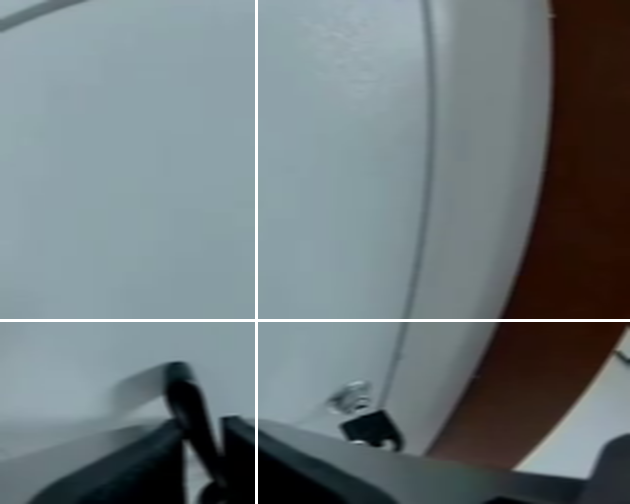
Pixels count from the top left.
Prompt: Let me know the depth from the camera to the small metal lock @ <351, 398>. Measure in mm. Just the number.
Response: 130

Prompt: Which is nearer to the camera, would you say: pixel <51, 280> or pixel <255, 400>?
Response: pixel <51, 280>

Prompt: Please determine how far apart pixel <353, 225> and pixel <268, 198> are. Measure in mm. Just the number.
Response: 28

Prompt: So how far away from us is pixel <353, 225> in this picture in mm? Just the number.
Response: 90

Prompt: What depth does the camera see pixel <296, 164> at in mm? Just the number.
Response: 73

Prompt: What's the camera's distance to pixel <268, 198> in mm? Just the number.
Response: 73

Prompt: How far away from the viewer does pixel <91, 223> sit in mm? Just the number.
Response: 53

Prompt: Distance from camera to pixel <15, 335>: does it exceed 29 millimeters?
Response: Yep.

